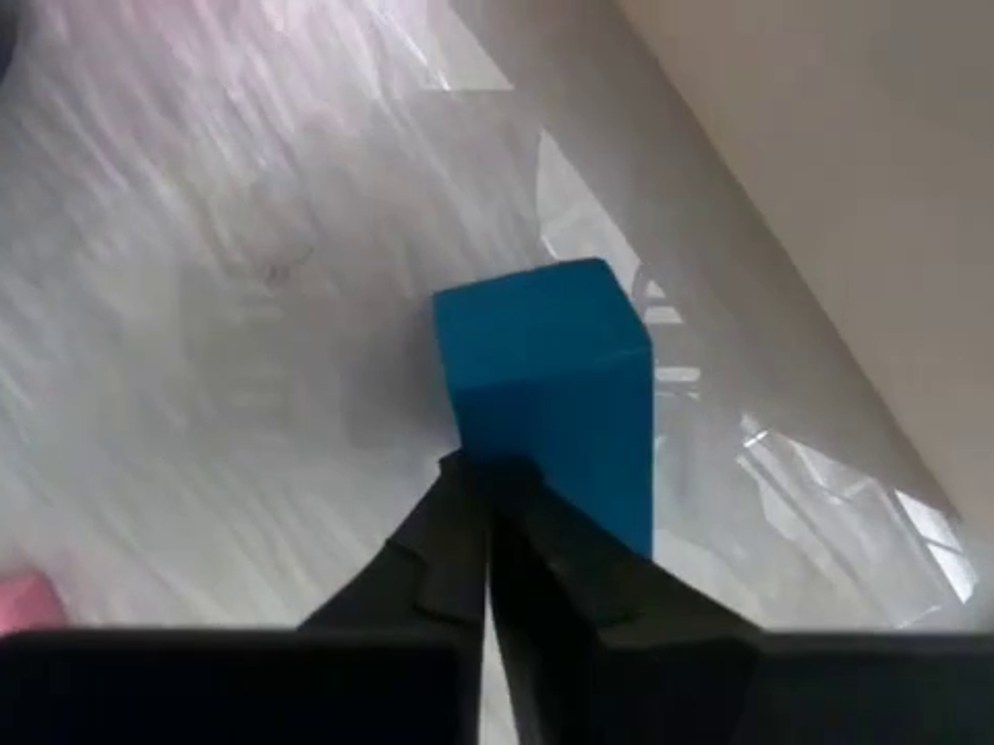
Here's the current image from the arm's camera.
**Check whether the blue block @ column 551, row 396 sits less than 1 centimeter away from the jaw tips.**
No

